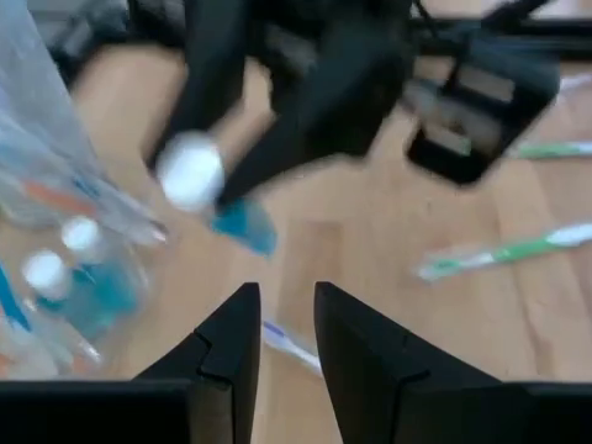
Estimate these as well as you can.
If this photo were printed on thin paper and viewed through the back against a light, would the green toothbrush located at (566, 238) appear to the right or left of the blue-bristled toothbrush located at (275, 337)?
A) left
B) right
A
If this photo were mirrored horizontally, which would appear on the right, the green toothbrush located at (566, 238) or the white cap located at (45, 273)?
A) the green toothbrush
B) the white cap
B
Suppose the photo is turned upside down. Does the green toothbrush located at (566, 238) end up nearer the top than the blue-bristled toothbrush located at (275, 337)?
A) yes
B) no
B
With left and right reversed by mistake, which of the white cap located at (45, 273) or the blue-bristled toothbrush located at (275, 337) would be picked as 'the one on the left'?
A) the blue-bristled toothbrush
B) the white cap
A
